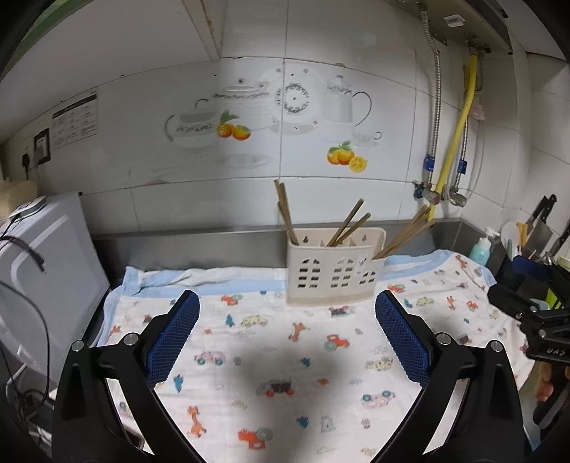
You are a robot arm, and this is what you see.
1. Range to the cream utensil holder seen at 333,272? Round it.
About 39 cm.
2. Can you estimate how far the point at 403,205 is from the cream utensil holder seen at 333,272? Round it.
About 32 cm.
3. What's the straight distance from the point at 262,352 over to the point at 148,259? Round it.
About 33 cm.
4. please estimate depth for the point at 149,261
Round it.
About 44 cm.
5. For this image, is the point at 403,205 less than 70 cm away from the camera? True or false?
True.
